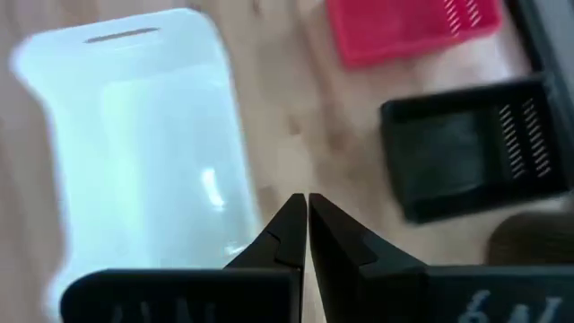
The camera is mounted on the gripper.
Let me know the depth of the surface at x=272, y=166.
a: 170 mm b: 315 mm
-> b
Let me know the depth of the surface at x=368, y=278.
a: 56 mm b: 198 mm c: 106 mm d: 30 mm
-> a
Let me know the depth of the surface at x=194, y=30.
a: 694 mm b: 212 mm c: 384 mm
-> b
